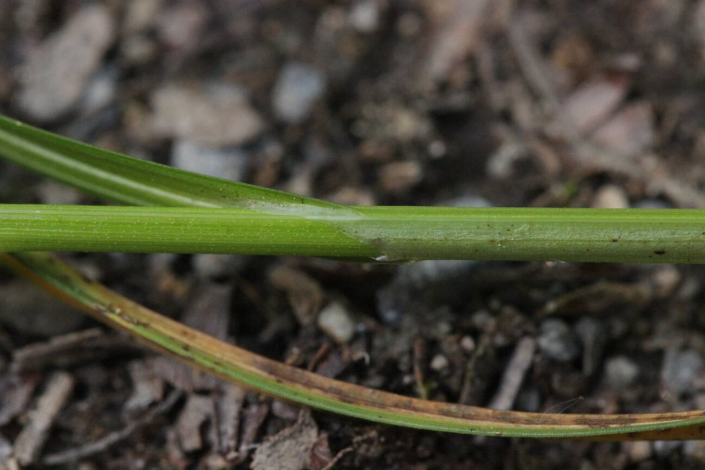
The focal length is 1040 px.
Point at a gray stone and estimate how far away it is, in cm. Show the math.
Pixel: (66, 63)
Edges: (29, 114), (105, 7)
Size in pixels = sqrt((105 - 29)^2 + (114 - 7)^2) = 131 px
Actual size ≈ 1.0 cm
Distance = focal length * actual size / size in pixels = 1040 * 1.0 / 131 = 7.9 cm
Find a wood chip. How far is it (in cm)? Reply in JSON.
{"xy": [70, 350], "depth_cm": 6.8}
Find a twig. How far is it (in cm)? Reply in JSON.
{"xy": [112, 435], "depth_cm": 6.6}
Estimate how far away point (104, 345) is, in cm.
6.8
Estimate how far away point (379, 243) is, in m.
0.059
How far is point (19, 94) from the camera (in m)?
0.080
